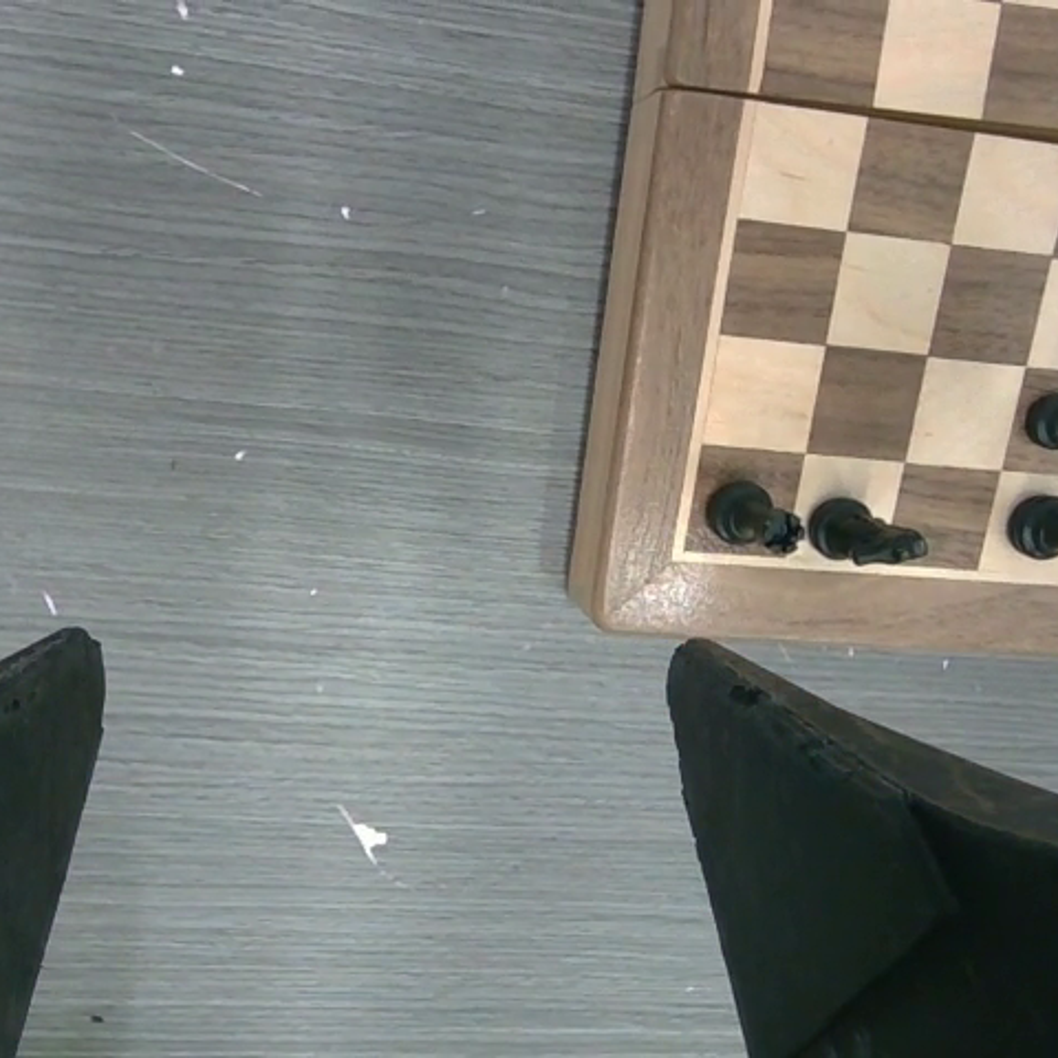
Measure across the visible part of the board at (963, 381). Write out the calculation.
Real size ≈ 14.5 cm
Endpoints: (949, 649), (978, 132)
Size in the image = √((978 − 949)² + (649 − 132)²) = 518 px
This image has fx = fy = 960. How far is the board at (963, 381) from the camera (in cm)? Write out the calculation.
Distance = focal length × real size / size in the image = 960 × 14.5 / 518 = 26.9 cm
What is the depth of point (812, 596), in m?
0.273
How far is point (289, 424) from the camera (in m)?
0.271
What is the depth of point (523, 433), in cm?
27.9
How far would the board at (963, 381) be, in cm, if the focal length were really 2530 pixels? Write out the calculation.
Distance = focal length × real size / size in the image = 2530 × 14.5 / 518 = 70.8 cm
